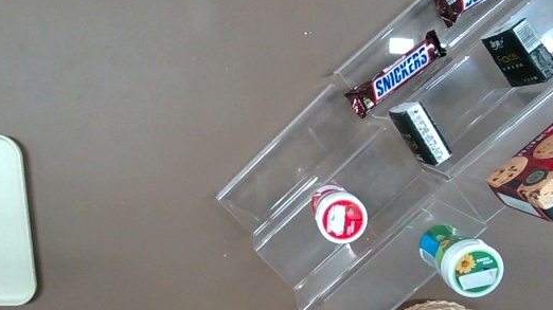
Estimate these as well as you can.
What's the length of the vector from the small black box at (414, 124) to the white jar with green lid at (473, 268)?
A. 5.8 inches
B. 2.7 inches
A. 5.8 inches
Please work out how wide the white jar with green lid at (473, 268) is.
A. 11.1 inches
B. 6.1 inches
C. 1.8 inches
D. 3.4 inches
C. 1.8 inches
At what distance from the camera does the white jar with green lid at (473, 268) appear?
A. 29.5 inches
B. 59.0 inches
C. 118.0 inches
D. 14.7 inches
D. 14.7 inches
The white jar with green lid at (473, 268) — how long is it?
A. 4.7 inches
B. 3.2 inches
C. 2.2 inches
B. 3.2 inches
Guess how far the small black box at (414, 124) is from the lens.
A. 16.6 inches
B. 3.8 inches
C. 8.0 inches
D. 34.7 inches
A. 16.6 inches
